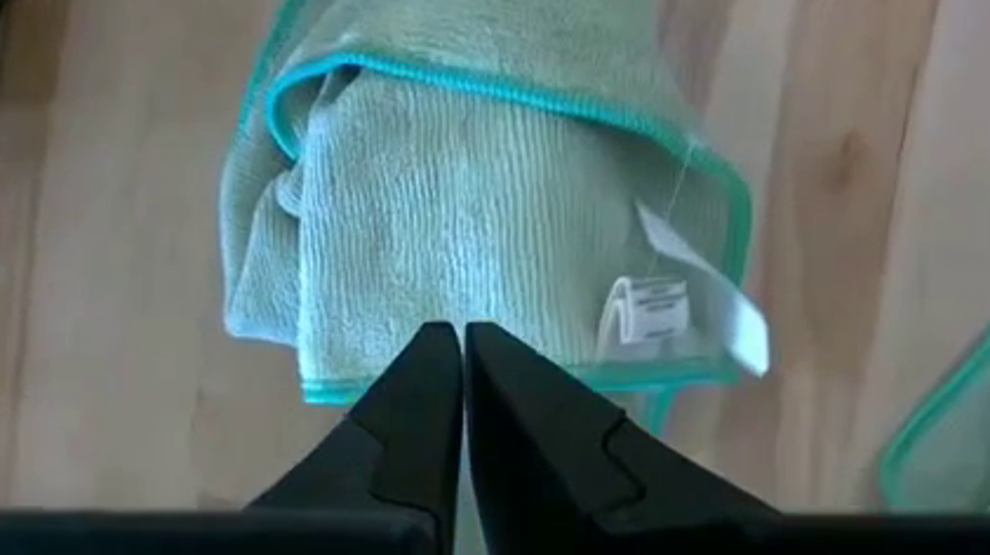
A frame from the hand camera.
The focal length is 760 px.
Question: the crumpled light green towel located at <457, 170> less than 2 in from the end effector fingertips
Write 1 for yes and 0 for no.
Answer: 0

